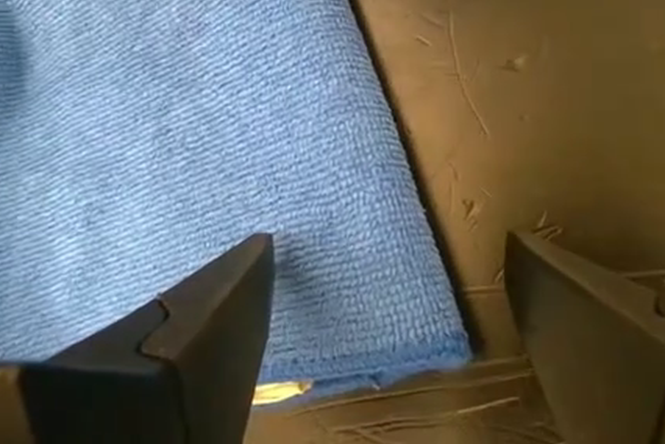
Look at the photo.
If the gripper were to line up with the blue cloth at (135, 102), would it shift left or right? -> Left.
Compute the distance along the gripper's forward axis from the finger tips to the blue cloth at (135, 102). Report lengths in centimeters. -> 3.2 cm.
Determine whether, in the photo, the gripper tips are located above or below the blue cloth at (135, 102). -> Below.
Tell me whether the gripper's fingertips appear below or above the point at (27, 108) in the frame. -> Below.
